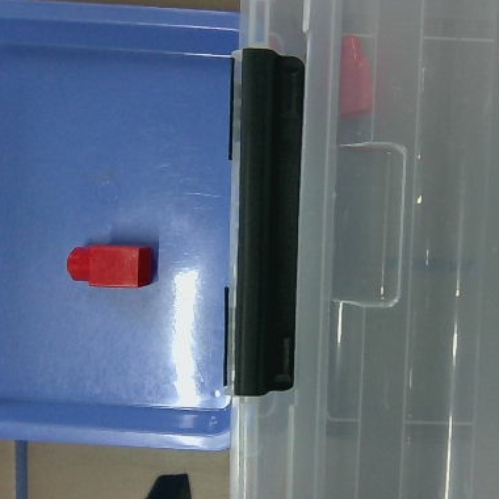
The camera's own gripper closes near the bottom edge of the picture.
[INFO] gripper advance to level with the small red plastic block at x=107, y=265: 301 mm.
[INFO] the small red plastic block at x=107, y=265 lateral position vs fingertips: Left 183 mm.
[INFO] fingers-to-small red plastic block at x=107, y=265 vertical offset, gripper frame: Up 22 mm.
